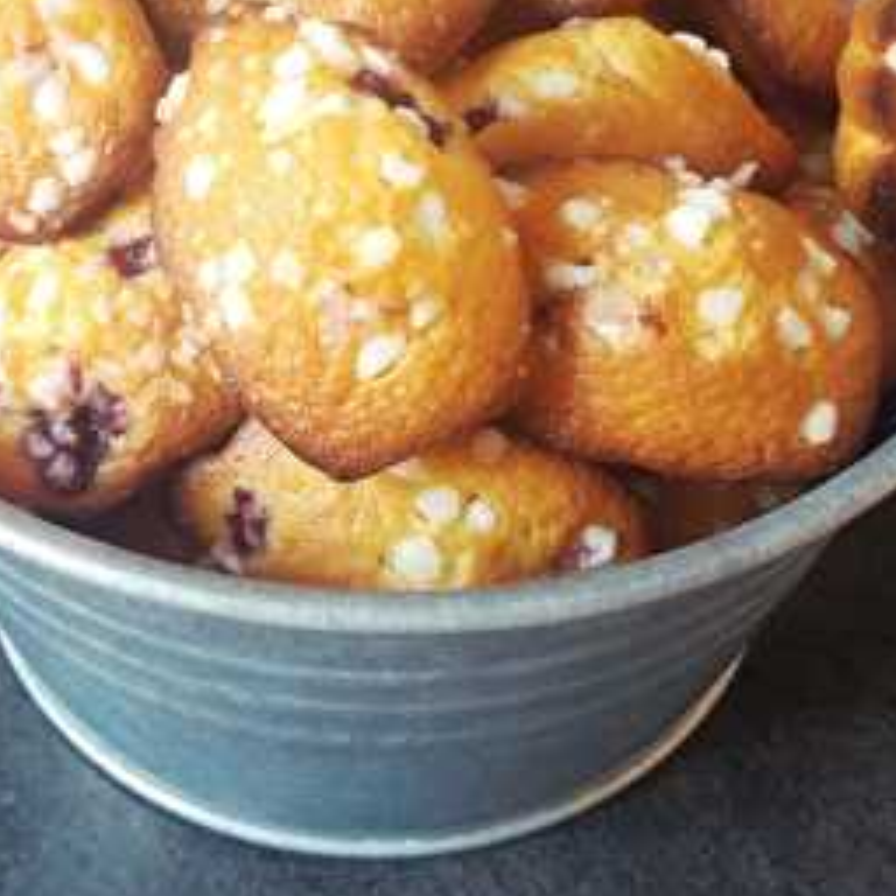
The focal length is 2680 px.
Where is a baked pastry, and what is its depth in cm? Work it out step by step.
Position in the image: (337, 243)
Edges: (229, 22), (439, 442)
Size in the image = sqrt((439 - 229)**2 + (442 - 22)**2) = 470 px
Real size ~ 6.5 cm
Distance = focal length * real size / size in the image = 2680 * 6.5 / 470 = 37.1 cm
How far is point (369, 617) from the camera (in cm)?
34.9
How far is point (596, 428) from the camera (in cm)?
38.8
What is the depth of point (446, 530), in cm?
38.6
